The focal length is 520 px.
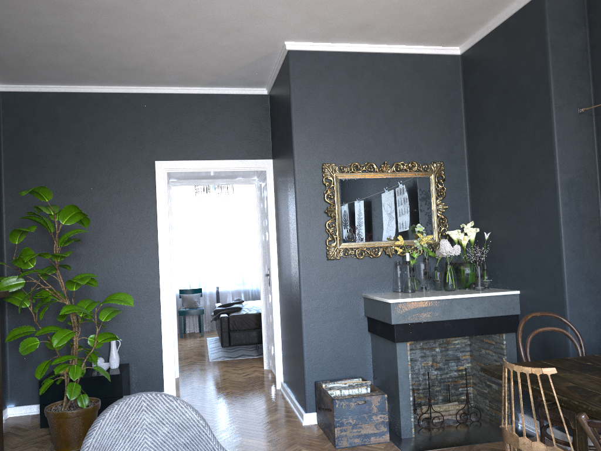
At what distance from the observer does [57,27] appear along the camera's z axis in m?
3.68

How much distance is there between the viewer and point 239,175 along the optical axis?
5846 mm

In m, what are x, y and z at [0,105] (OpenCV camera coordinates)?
(-2.75, -1.18, 4.78)

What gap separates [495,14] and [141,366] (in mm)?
4234

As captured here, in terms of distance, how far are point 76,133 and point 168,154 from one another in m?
0.87

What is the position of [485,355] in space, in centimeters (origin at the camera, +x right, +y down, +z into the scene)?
(144, 95, 405)

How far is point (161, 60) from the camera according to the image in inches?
172

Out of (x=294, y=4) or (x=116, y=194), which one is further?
(x=116, y=194)

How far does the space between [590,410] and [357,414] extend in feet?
6.25

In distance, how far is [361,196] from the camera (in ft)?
13.8

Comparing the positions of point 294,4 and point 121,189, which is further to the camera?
point 121,189

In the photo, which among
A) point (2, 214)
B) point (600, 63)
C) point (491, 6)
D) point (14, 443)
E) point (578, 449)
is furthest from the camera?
point (2, 214)

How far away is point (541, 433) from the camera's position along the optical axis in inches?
109

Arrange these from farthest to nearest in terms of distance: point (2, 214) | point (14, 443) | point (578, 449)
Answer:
point (2, 214), point (14, 443), point (578, 449)

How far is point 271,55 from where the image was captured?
14.4 feet

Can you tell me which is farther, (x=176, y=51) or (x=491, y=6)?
(x=176, y=51)

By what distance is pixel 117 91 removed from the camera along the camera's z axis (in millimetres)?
4974

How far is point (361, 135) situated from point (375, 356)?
1777 mm

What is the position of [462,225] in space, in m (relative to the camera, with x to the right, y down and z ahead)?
(1.34, -0.07, 4.33)

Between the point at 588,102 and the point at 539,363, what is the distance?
6.11 ft

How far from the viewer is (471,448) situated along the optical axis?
338 centimetres

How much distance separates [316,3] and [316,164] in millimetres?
1188

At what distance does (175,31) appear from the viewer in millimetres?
3837
